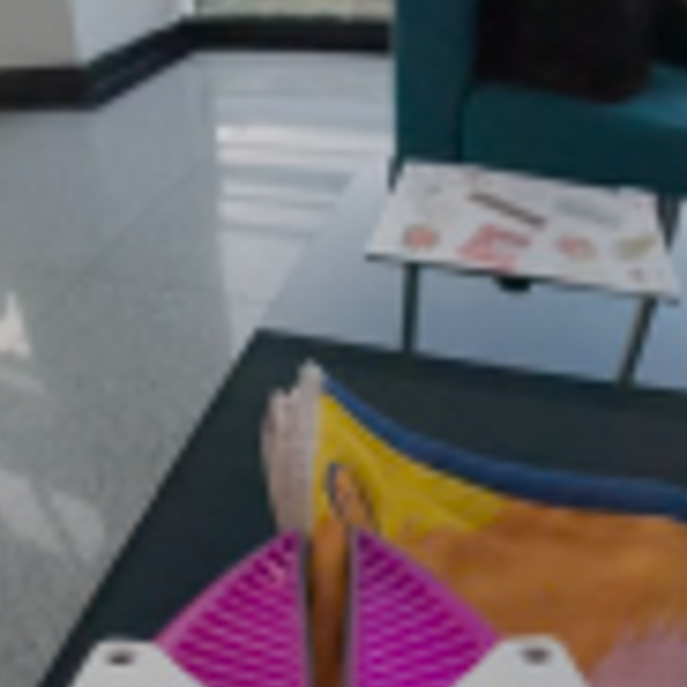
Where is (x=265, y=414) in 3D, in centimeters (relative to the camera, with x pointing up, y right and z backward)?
(-4.7, -5.1, -42.6)

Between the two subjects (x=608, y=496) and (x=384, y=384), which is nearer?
(x=608, y=496)

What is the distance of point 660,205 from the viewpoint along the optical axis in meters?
0.64

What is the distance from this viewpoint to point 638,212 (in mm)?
614

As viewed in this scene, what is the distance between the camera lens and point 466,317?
0.50m

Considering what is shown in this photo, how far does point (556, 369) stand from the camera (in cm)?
45.4

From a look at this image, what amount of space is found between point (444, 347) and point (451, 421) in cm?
7.6

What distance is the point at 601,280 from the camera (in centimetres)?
52.6

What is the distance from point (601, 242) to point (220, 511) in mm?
418

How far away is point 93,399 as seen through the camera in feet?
3.63

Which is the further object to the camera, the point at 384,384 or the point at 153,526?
the point at 384,384

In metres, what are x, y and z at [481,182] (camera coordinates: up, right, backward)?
(0.168, 0.148, -0.668)

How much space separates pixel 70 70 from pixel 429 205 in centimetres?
238.1

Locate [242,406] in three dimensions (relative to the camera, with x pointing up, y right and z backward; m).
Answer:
(-0.043, -0.067, -0.432)

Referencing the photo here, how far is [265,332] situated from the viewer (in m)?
0.49

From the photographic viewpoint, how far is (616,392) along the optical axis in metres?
0.43

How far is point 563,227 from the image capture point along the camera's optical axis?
0.59m

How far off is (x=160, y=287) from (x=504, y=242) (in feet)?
3.14

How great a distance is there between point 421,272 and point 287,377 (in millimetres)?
164

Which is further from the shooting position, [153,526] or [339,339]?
[339,339]

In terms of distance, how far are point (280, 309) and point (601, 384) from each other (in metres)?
0.25
